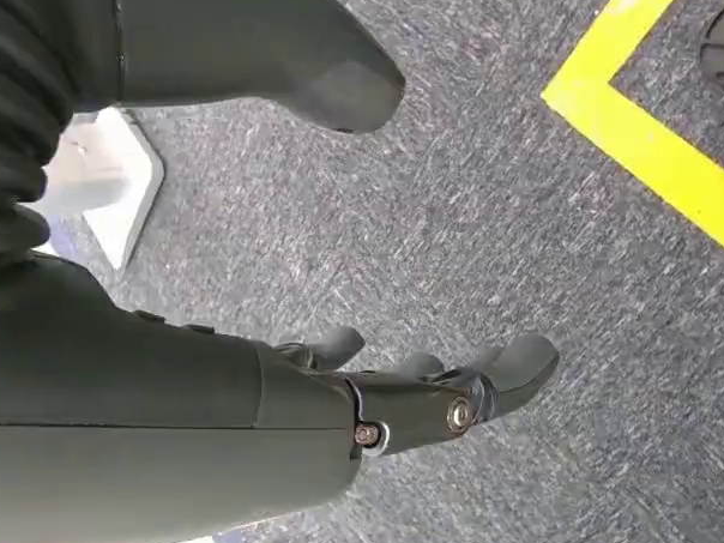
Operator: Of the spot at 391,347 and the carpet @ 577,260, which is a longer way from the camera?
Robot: spot at 391,347
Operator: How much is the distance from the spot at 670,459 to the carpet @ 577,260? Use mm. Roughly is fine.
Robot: 231
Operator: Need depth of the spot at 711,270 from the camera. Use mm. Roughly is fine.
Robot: 470
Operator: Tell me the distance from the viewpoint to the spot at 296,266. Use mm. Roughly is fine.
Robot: 848
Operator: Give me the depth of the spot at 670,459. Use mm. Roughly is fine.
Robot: 510
